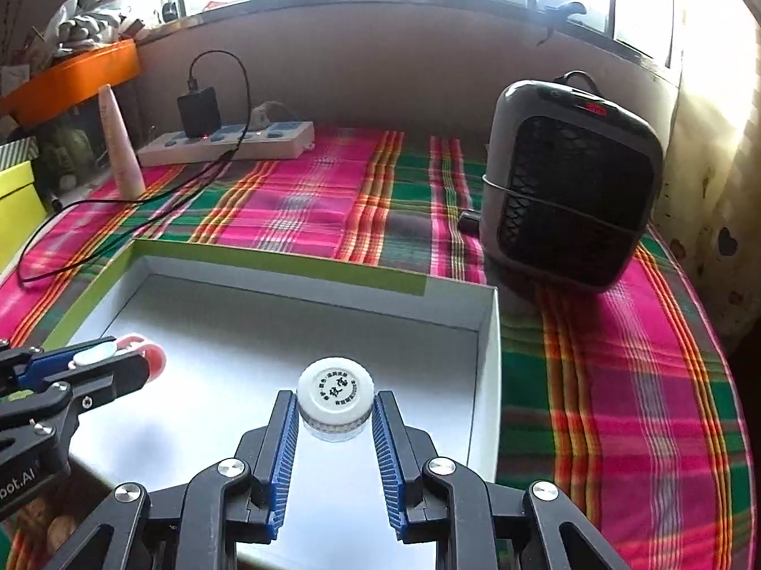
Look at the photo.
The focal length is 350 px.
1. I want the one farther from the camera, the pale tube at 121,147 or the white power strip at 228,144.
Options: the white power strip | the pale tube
the white power strip
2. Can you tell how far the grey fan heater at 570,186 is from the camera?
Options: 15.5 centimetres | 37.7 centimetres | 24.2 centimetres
15.5 centimetres
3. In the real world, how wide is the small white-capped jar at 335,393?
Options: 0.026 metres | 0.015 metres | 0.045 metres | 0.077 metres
0.026 metres
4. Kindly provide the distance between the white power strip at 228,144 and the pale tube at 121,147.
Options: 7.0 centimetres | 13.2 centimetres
13.2 centimetres
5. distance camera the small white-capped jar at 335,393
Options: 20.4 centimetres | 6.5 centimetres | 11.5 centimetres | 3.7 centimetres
11.5 centimetres
